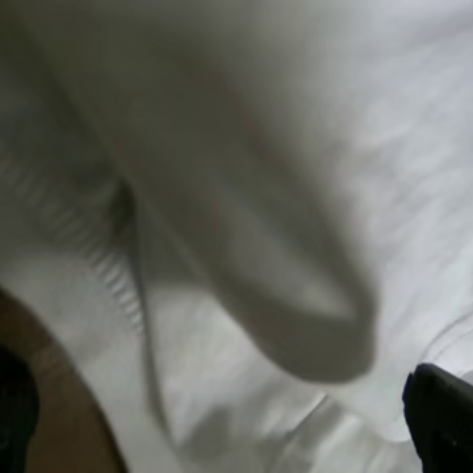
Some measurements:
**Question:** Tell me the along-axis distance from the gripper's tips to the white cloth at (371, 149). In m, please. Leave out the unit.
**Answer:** 0.042

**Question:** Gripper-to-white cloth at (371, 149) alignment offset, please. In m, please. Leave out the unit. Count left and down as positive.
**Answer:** (-0.041, -0.043)

